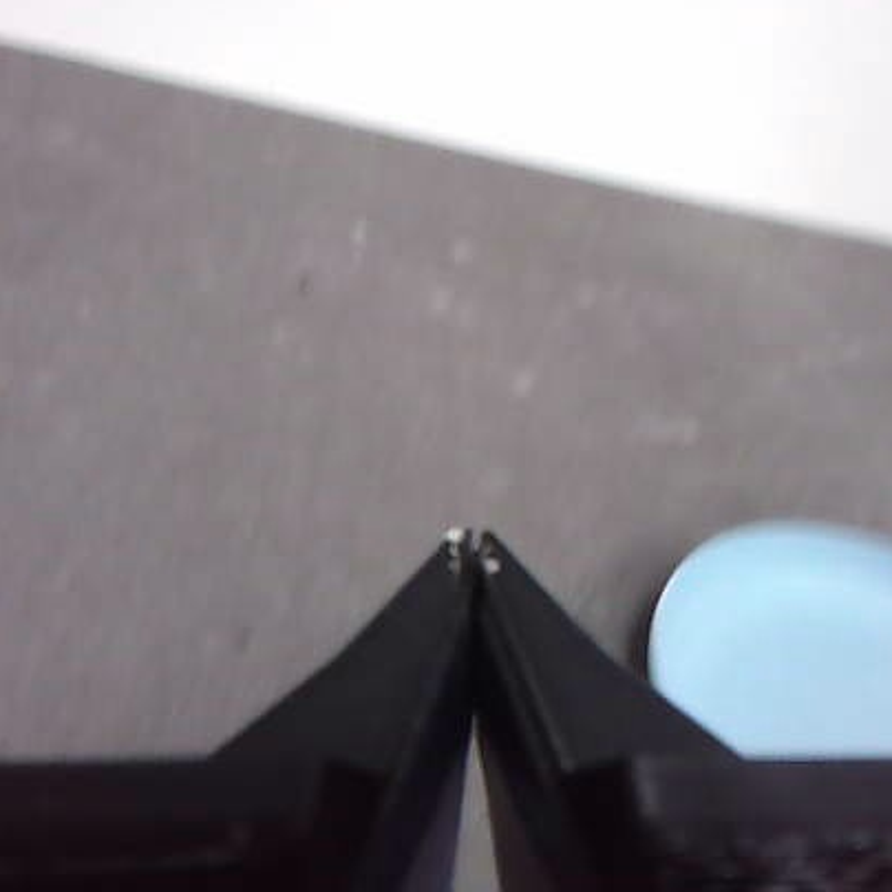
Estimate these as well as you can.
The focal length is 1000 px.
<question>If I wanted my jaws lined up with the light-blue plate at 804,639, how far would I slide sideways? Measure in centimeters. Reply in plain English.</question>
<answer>The sideways correction needed to align the end effector with the light-blue plate at 804,639 is 13 centimeters to the right.</answer>
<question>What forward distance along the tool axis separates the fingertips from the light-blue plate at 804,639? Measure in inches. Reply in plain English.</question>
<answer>The fingertips would draw even with the light-blue plate at 804,639 after a forward move of 8 inches.</answer>
